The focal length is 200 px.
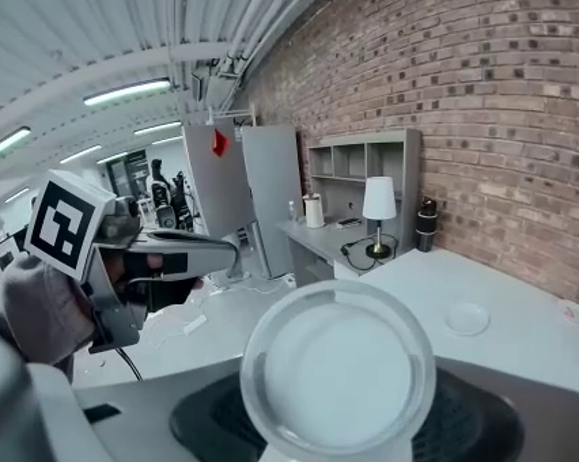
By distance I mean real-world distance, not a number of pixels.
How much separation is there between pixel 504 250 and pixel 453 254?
0.811 feet

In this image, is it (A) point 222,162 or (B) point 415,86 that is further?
(A) point 222,162

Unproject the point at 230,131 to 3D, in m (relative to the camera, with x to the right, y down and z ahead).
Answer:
(-0.469, -0.759, 1.554)

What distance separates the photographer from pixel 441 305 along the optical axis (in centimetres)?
52.3

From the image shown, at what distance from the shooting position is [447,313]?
1.564ft

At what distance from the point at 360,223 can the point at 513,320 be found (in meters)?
1.05

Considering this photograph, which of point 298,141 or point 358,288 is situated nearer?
point 358,288

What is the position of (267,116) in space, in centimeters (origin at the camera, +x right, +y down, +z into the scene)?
(-32.2, -142.7, 250.0)

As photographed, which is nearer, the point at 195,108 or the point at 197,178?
the point at 197,178

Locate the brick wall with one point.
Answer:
(553, 84)

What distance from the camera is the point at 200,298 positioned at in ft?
6.53

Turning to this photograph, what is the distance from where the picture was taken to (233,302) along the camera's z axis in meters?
1.86

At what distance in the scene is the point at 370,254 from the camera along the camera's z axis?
0.93 m

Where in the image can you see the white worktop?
(541, 352)

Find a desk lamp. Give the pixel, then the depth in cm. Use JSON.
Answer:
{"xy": [378, 201], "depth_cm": 82.8}

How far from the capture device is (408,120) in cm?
86.5

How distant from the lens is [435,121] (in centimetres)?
73.3

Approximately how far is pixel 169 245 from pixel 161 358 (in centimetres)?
173.7

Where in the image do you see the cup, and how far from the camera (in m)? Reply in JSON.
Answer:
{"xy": [336, 375], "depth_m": 0.061}

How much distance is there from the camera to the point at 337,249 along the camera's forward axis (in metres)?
1.06

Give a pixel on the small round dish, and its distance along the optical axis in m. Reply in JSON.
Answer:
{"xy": [466, 318], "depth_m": 0.437}

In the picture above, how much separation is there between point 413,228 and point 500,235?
0.45m
